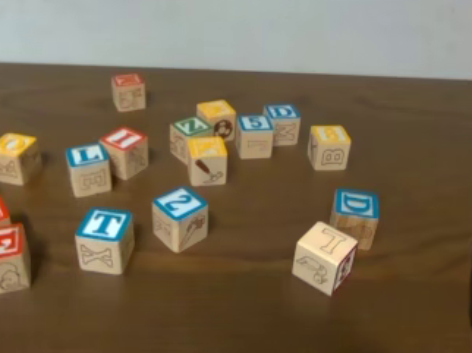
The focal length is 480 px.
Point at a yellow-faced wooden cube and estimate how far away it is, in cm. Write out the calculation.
Location: (13, 154)
Endpoints: (14, 134), (14, 183)
Size in the image = 183 - 134 = 49 px
Real size ≈ 4.2 cm
Distance from the camera = focal length × real size / size in the image = 480 × 4.2 / 49 = 41.1 cm
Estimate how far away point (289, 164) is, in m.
0.443
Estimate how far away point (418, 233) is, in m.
0.370
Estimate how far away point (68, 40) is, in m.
0.601
